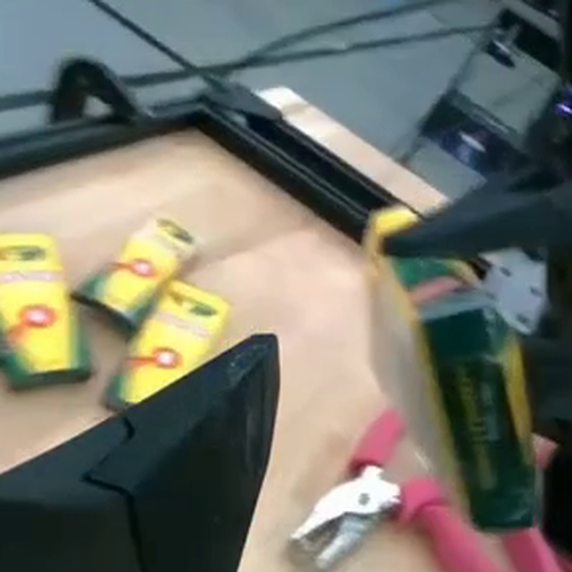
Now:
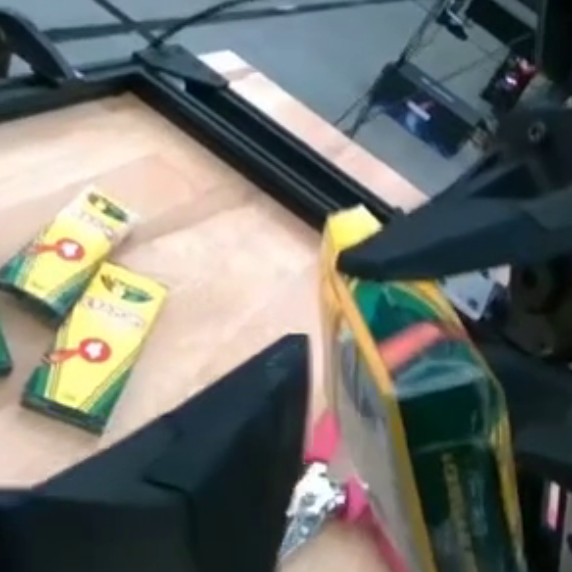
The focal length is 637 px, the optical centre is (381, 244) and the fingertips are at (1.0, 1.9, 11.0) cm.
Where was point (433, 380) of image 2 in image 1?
[451, 306]
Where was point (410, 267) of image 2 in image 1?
[442, 245]
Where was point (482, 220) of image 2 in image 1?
[507, 207]
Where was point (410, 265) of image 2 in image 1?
[442, 243]
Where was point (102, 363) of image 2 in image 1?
[173, 369]
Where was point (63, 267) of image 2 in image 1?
[137, 283]
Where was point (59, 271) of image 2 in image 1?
[133, 287]
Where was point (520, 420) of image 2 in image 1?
[544, 389]
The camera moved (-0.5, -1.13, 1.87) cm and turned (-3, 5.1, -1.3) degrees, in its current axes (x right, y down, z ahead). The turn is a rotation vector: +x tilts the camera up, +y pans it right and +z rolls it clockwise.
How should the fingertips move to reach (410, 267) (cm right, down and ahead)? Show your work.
Same point in image 1: (442, 245)
Lens distortion: small
Without the rotation = (442, 245) rotated by (3, -5.1, 1.3) degrees = (385, 212)
Disparity in y = 212 - 267 = -55 px
Pixels from centre = 212 - 244 = -32 px
Depth = (focal length × move down - pixels from centre × move ahead) / disparity = (637 × (-1.13) - (-32) × 1.87) / (-55) = (-719.81 - (-59.84)) / (-55) = -659.97 / (-55) = 12.0 cm
Right of the camera = (x - centre x) × depth / focal length = (410 - 381) × 12.0 / 637 = 0.5 cm
Down from the camera = (y - centre y) × depth / focal length = (267 - 244) × 12.0 / 637 = 0.4 cm
From the fingertips = (right, down, depth) - fingertips = (0.5, 0.4, 12.0) - (1.0, 1.9, 11.0) = (-0.5, -1.5, 1.0) cm
If I closed now, would that point be between the fingertips? maybe
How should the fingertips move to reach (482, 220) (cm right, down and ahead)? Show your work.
Same point in image 1: (507, 207)
Lens distortion: small
Without the rotation = (507, 207) rotated by (3, -5.1, 1.3) degrees = (451, 176)
Disparity in y = 176 - 220 = -44 px
Pixels from centre = 176 - 244 = -68 px
Depth = (focal length × move down - pixels from centre × move ahead) / disparity = (637 × (-1.13) - (-68) × 1.87) / (-44) = (-719.81 - (-127.16)) / (-44) = -592.65 / (-44) = 13.5 cm
Right of the camera = (x - centre x) × depth / focal length = (482 - 381) × 13.5 / 637 = 2.1 cm
Down from the camera = (y - centre y) × depth / focal length = (220 - 244) × 13.5 / 637 = -0.5 cm
From the fingertips = (right, down, depth) - fingertips = (2.1, -0.5, 13.5) - (1.0, 1.9, 11.0) = (1.1, -2.4, 2.5) cm
If I closed now, would that point be between the fingertips? no
